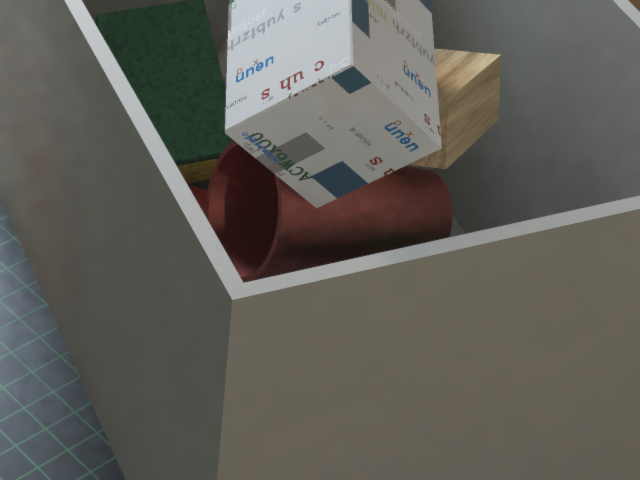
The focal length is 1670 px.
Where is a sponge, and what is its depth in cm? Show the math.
Pixel: (174, 78)
Endpoints: (148, 6), (190, 182)
Size in the image = √((190 − 148)² + (182 − 6)²) = 181 px
Actual size ≈ 10.0 cm
Depth = focal length × actual size ÷ size in the image = 1670 × 10.0 ÷ 181 = 92.3 cm
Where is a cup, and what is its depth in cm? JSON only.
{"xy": [323, 228], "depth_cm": 77.4}
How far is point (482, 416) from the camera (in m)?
0.734
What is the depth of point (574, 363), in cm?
73.7
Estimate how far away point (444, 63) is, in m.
0.857
